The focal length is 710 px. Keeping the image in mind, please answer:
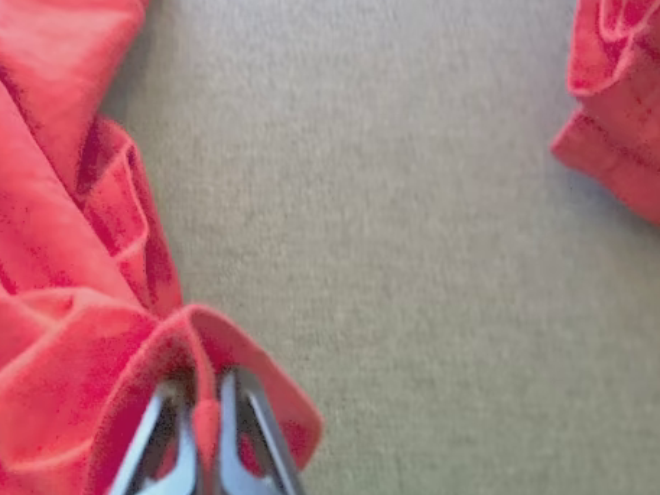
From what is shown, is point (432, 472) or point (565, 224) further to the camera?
point (565, 224)

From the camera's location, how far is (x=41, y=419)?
5.47 inches

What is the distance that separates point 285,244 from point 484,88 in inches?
4.18

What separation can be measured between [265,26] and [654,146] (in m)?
0.14

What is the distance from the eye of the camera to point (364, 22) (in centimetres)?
29.6

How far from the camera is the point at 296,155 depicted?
244 mm

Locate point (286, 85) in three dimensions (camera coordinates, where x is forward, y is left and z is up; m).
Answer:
(0.264, 0.016, 0.057)

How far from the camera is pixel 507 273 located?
8.99 inches

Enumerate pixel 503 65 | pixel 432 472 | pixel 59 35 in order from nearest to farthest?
1. pixel 432 472
2. pixel 59 35
3. pixel 503 65

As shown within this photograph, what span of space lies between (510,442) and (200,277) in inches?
3.79

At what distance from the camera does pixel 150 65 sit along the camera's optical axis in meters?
0.26

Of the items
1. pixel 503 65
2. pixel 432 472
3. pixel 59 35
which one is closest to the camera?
pixel 432 472

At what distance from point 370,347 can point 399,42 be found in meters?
0.14

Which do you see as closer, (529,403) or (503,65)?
(529,403)

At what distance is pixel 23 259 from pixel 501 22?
213 millimetres

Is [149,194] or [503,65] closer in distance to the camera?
[149,194]

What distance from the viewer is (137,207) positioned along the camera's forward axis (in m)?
0.20

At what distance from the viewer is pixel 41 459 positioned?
137 mm

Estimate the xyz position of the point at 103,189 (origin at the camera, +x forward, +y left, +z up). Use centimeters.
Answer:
(20.6, 6.7, 1.7)

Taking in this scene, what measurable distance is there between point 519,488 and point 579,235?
87mm

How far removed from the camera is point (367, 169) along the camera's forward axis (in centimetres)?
24.5

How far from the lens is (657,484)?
0.647 ft

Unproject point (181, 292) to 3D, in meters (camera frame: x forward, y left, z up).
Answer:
(0.204, 0.043, -0.013)
